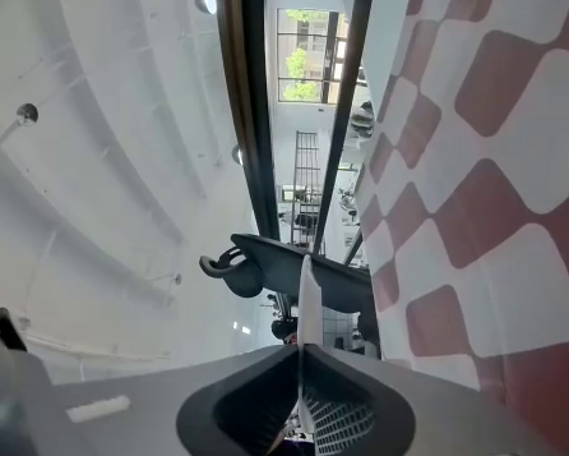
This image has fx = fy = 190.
(1) Pick the farther one: the spot at <473, 288> or the spot at <213, 192>.
Solution: spot at <213, 192>
(2) Is the camera more than 120cm away from the spot at <266, 284>? Write 1 for yes and 0 for no.
Solution: 0
(3) closer to camera: the spot at <171, 277> or the spot at <415, 157>?
Solution: spot at <415, 157>
(4) Which of these is closer to the viewer: the spot at <459, 231> or the spot at <148, 360>?
Solution: spot at <459, 231>
(5) Checking: how far is the spot at <213, 192> from the spot at <459, 231>? Report lengths in cm. Leave out the unit.
Solution: 611.8
